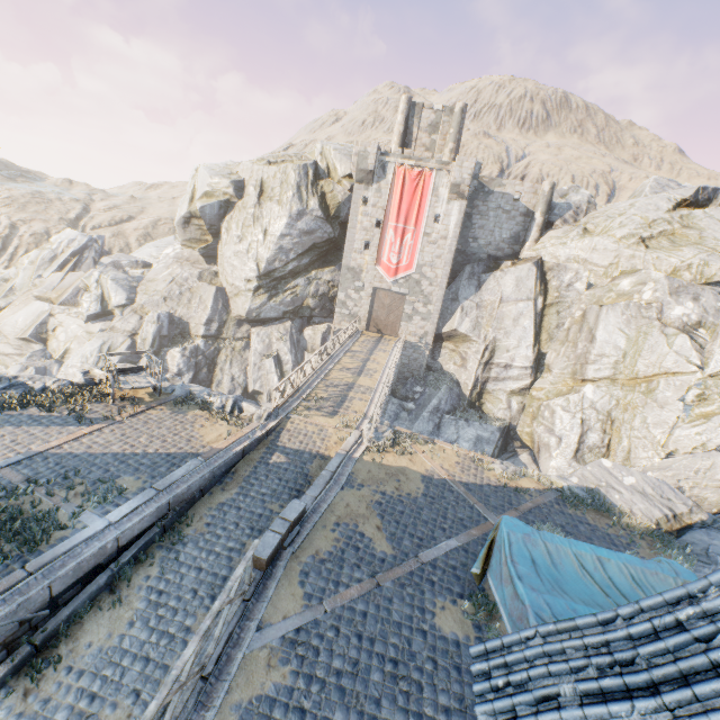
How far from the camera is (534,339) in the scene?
2748cm

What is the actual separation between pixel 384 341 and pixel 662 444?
18.7 meters

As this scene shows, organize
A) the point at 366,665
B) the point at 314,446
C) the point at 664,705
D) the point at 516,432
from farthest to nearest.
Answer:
the point at 516,432
the point at 314,446
the point at 366,665
the point at 664,705

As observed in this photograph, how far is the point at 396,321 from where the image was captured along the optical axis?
3180 centimetres

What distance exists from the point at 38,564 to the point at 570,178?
2754 inches

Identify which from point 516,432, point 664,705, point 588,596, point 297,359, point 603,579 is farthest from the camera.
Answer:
point 297,359

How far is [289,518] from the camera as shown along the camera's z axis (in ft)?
30.4

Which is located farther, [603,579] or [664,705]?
[603,579]

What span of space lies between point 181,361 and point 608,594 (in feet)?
108

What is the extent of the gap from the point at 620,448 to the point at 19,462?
26359 millimetres

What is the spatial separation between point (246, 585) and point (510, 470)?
10512 mm

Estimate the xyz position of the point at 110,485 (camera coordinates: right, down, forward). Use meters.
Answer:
(-6.77, 3.41, 9.78)

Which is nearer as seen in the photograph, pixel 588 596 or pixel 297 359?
pixel 588 596

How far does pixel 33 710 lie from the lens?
22.0ft

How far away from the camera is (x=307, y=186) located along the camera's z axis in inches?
1237

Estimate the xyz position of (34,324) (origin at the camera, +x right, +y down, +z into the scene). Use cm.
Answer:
(-2980, -324, 3294)

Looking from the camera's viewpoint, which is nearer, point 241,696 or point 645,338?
point 241,696

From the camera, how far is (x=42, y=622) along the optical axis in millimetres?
7555

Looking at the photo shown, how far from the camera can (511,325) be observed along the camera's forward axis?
93.9ft

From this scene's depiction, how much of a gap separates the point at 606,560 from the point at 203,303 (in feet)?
115

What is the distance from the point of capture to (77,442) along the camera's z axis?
11.4 metres

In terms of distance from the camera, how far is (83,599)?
8.12 meters

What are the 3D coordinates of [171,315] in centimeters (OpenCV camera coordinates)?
(-1752, -413, 3347)
